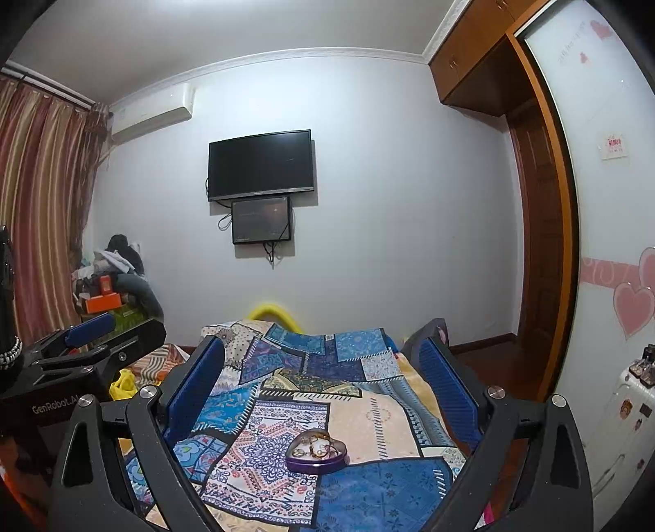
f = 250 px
how far away is the spot at 407,183 from the camera in this shot
Roughly is fine. Answer in a sentence.
The image puts the spot at 407,183 at a depth of 1.6 m.
Depth estimate for the spot at 413,267, please. Roughly is fine. Answer in a sentence.
Measured from the camera, the spot at 413,267 is 1.7 m away.
What's the depth to the spot at 307,91? Roughly is fine. Answer in a sentence.
The estimated depth of the spot at 307,91 from the camera is 1.5 m.
Can you tell how far the spot at 406,84 is from the camera? Roughly is fine. Answer in a sentence.
Seen from the camera, the spot at 406,84 lies at a depth of 1.5 m.
Give the depth of the spot at 444,151 relative to the camera. Roughly is fine. Answer in a sentence.
In this image, the depth of the spot at 444,151 is roughly 1.6 m.
How far into the scene is the spot at 435,115, counting from the camera? Roughly is fine. Answer in a sentence.
Measured from the camera, the spot at 435,115 is 1.6 m away.
depth from camera for the spot at 270,121
Roughly is fine. Answer in a sentence.
The camera is separated from the spot at 270,121 by 1.6 m.
Please give distance of the spot at 406,84 from the spot at 444,151. Roughly is fine. Answer in a sentence.
The distance of the spot at 406,84 from the spot at 444,151 is about 0.6 m.
